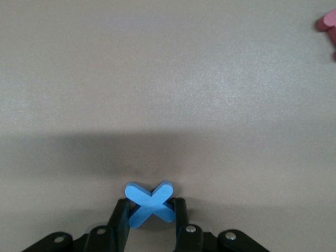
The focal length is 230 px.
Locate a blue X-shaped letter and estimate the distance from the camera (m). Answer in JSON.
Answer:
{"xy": [151, 202], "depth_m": 0.146}

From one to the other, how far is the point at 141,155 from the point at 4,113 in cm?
9.8

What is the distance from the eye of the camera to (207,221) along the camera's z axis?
0.502 feet

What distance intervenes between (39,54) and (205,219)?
157mm

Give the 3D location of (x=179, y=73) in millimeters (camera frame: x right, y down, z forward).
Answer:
(7, -34, 149)

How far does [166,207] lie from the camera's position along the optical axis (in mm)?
147

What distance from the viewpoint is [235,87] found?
149 mm

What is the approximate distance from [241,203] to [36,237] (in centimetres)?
14.3

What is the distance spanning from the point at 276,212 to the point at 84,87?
15.3 cm

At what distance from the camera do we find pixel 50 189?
156 millimetres

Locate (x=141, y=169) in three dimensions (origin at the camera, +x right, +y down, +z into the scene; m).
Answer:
(-0.018, 0.029, 0.153)

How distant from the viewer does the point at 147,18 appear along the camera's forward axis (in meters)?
0.148

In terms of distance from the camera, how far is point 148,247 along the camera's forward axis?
0.155 metres

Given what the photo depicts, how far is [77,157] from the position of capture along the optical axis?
0.154 m

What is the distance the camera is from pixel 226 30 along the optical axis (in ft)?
0.482
